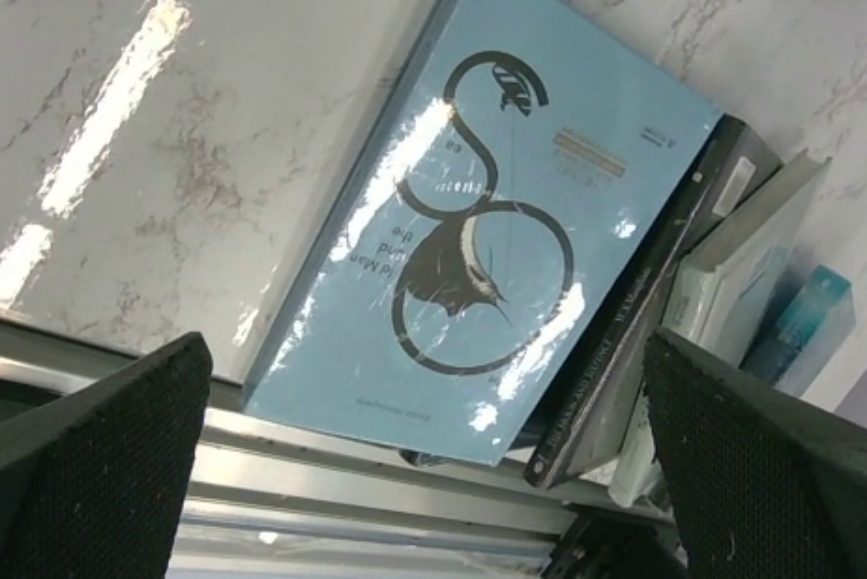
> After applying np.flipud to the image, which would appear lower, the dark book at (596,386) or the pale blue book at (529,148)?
The pale blue book.
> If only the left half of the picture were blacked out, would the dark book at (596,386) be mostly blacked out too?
No.
